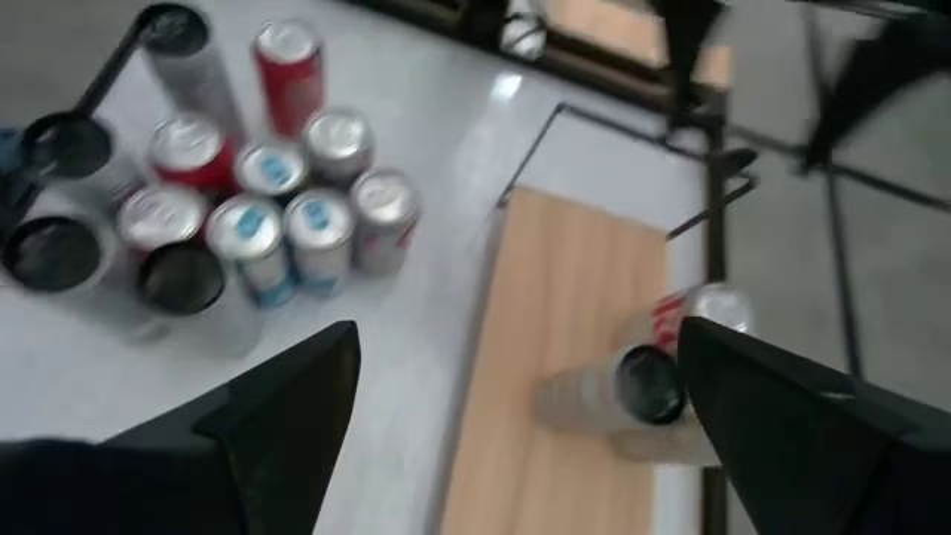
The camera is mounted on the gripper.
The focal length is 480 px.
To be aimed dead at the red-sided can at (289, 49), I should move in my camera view up.
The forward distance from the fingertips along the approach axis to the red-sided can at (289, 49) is 376 millimetres.
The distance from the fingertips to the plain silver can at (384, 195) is 327 millimetres.
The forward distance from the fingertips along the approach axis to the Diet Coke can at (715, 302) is 281 millimetres.
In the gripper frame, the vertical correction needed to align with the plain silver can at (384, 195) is 32 millimetres down.
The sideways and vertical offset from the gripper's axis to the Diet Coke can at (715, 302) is 197 millimetres to the right and 117 millimetres down.
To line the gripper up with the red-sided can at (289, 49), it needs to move 177 millimetres to the left.
